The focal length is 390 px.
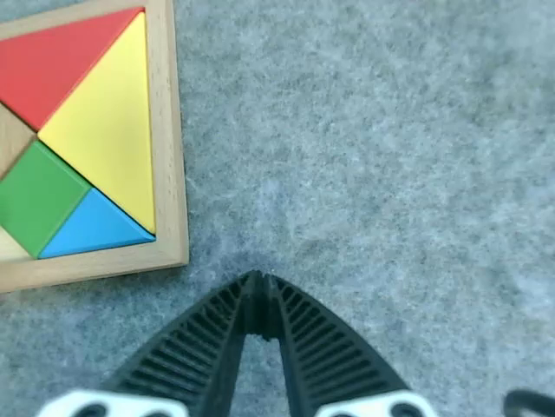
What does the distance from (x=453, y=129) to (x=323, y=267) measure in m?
0.071

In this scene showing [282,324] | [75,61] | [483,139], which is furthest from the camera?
[75,61]

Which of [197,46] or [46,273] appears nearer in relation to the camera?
[46,273]

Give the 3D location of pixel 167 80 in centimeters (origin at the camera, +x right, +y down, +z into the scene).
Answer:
(-4.9, -5.2, 15.8)

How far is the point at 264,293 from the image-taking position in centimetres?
12.4

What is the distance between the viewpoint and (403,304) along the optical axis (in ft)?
0.447

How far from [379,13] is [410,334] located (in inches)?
4.93

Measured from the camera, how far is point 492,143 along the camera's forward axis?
143 mm

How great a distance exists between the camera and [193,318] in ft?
0.342

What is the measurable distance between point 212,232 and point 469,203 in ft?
0.313

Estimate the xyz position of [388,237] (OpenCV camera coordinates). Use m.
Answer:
(0.036, 0.010, 0.142)

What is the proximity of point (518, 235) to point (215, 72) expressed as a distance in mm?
132

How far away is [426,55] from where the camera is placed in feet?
0.505

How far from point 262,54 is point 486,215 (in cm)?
10.8

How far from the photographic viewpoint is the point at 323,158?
0.497 ft

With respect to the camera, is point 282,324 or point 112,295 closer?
point 282,324

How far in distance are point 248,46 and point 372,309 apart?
118 mm

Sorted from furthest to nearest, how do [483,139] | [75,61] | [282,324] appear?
[75,61] → [483,139] → [282,324]

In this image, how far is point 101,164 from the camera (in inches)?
6.04

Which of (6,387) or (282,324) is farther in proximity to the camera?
(6,387)

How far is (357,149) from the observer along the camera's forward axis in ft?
0.493

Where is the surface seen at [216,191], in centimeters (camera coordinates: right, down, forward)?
(-2.9, -0.7, 15.5)

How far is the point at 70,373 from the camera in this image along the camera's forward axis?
14.8 cm
